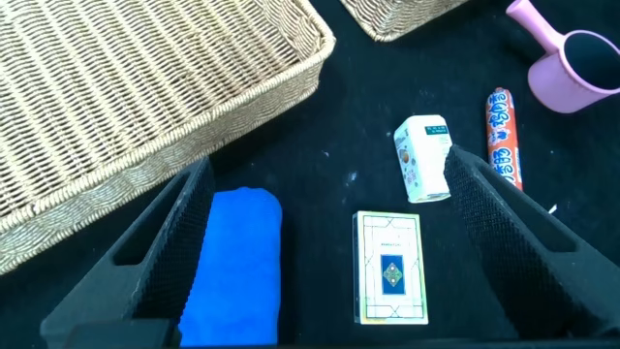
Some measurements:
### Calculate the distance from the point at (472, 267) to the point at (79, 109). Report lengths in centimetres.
They're about 40.2 centimetres apart.

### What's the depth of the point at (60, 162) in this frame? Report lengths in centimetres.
It's 26.9 centimetres away.

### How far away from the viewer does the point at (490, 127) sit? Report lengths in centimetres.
34.4 centimetres from the camera.

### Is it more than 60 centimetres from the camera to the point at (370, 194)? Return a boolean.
False

